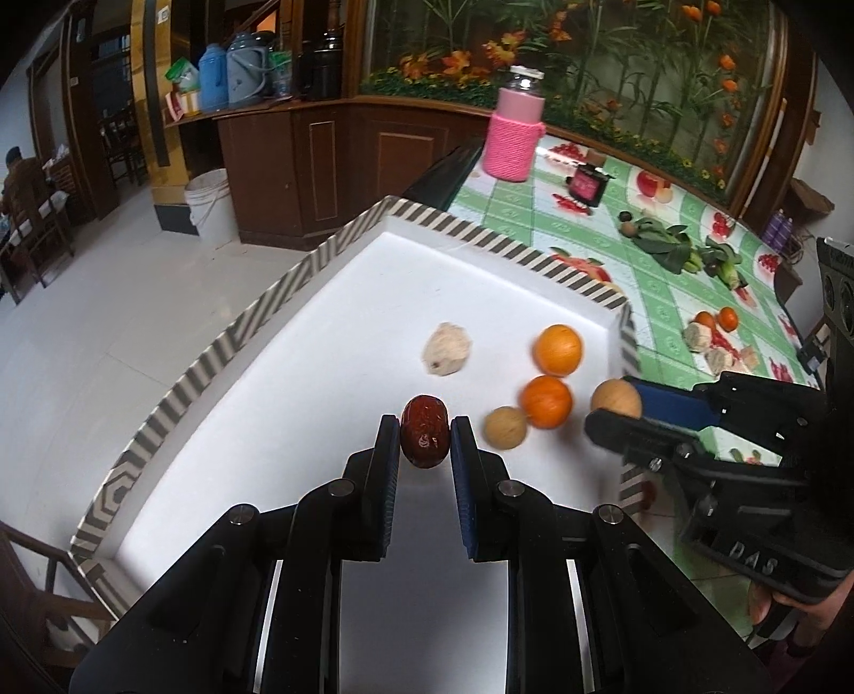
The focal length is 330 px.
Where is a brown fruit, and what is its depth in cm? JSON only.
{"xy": [425, 432], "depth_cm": 11.3}
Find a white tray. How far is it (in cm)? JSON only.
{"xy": [286, 401], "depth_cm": 16.6}
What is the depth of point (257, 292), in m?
1.296
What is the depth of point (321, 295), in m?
0.219
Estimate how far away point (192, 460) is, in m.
0.131
